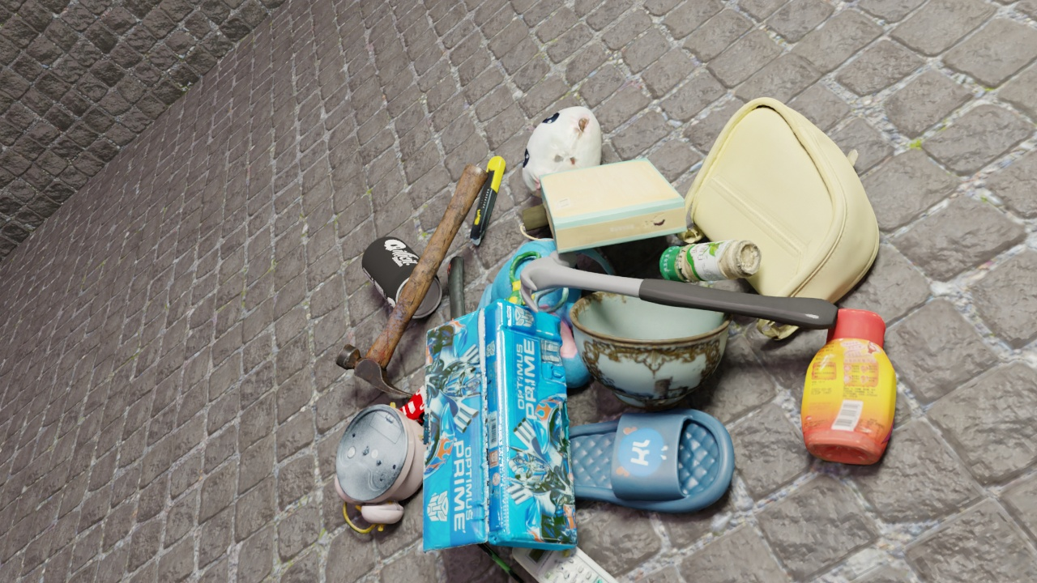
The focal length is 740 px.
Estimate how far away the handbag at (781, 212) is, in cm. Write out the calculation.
Edge pixels: (706, 156), (871, 267)
Actual span parallel to the image plane ≈ 20.7 cm
Span in the image = √((871 − 706)² + (267 − 156)²) = 199 px
Depth = focal length × actual span / span in the image = 740 × 20.7 / 199 = 77.0 cm
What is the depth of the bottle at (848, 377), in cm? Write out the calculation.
Edge pixels: (859, 309), (840, 462)
Actual span parallel to the image plane ≈ 13.4 cm
Span in the image = √((859 − 840)² + (462 − 309)²) = 154 px
Depth = focal length × actual span / span in the image = 740 × 13.4 / 154 = 64.4 cm
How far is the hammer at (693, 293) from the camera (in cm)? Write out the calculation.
Edge pixels: (520, 277), (836, 305)
Actual span parallel to the image plane ≈ 30.6 cm
Span in the image = √((836 − 520)² + (305 − 277)²) = 317 px
Depth = focal length × actual span / span in the image = 740 × 30.6 / 317 = 71.4 cm
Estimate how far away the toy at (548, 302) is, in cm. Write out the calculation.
Edge pixels: (485, 288), (590, 380)
Actual span parallel to the image plane ≈ 16.9 cm
Span in the image = √((590 − 485)² + (380 − 288)²) = 140 px
Depth = focal length × actual span / span in the image = 740 × 16.9 / 140 = 89.3 cm
